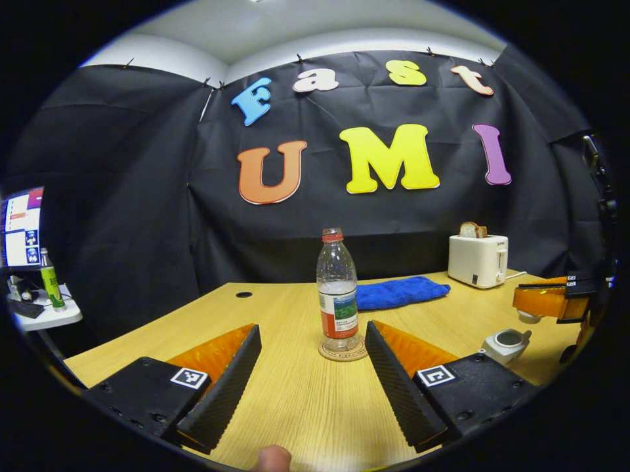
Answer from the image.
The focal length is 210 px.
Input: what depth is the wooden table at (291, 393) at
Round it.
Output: I'd estimate 18 cm.
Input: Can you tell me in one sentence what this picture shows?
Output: A fisheye view shows a two-jawed gripper over a wooden table with a plastic bottle, a blue cloth and a white toaster, in front of black curtains with colourful letters.
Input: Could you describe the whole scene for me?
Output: A gripper with black and orange jaws reaches over a light wooden table, where a clear bottle with a red cap stands on a round coaster. Behind it are a blue cloth and a white toaster with bread in it, and part of a screen and a green bottle are visible at the left. Colourful letters spelling "Fast UMI" hang on the black curtains at the back.
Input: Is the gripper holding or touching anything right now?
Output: No, nothing appears to be gripped.
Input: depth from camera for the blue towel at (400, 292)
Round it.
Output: It's 46 cm away.
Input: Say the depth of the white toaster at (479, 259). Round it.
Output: I'd say 41 cm.
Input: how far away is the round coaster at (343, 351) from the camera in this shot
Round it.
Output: That's 26 cm.
